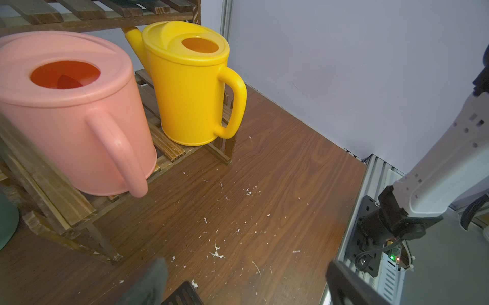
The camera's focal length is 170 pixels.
Question: If this were one lens of a stereo pair, which would show the larger disparity between left and right images: the yellow can at pixel (182, 52) or the pink can at pixel (70, 98)?
A. the yellow can B. the pink can
Answer: B.

Question: Suppose you stand behind the camera facing the same way. Which shoulder, left or right, is the pink can at pixel (70, 98) farther from?
A. left B. right
Answer: B.

Question: Suppose a leash fixed at the camera lets a toy go as far as the pink can at pixel (70, 98) at most. Could the toy get to the yellow can at pixel (182, 52)?
A. yes B. no
Answer: B.

Question: Should a person facing the camera turn right to look at the pink can at pixel (70, 98)?
A. yes B. no
Answer: A.

Question: If a horizontal line sweeps down the photo from its top edge, which would it touch first, the pink can at pixel (70, 98) or the yellow can at pixel (182, 52)?
A. the yellow can B. the pink can
Answer: A.

